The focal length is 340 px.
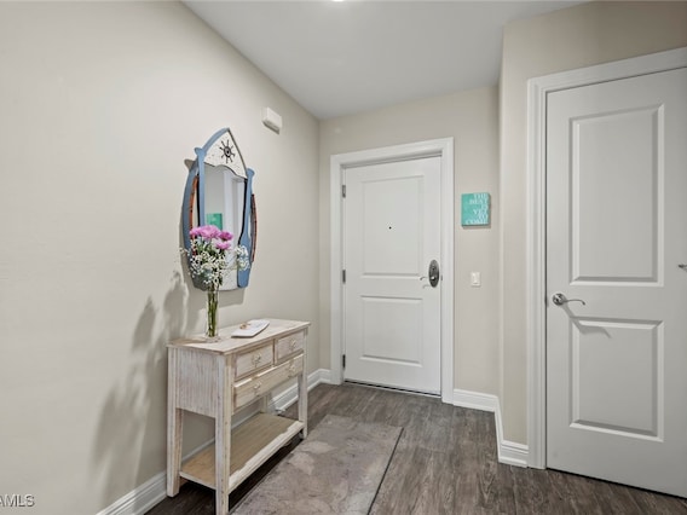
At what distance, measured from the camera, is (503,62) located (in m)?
2.03

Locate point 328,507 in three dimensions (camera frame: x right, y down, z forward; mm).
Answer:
(-72, 1171, 1570)

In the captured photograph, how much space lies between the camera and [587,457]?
183 cm

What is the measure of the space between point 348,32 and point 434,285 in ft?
6.43

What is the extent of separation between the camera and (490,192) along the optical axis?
2.65 metres

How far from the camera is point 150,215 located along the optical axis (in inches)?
63.0

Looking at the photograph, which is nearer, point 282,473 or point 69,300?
point 69,300

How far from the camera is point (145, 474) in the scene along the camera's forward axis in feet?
5.11

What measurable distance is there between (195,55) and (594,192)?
2.31 metres

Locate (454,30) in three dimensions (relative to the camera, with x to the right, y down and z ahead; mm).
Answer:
(668, -1372, 2040)

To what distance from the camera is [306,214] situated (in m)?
3.02

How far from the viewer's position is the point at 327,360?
320 centimetres

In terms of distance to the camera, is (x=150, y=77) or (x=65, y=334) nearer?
(x=65, y=334)

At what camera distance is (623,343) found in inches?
70.0

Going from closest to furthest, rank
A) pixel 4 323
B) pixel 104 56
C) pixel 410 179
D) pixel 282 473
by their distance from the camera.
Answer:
pixel 4 323, pixel 104 56, pixel 282 473, pixel 410 179

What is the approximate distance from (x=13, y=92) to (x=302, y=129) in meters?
2.08

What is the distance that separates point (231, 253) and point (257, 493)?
1269mm

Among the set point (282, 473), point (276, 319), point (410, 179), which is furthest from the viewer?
point (410, 179)

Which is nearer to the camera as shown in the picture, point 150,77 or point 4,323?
point 4,323

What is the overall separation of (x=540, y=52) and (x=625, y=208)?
3.25ft

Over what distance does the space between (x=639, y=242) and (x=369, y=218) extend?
188 cm

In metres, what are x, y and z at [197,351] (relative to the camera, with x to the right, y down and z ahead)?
(-0.67, 0.43, 1.53)

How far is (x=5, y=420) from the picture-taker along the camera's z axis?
1101 mm
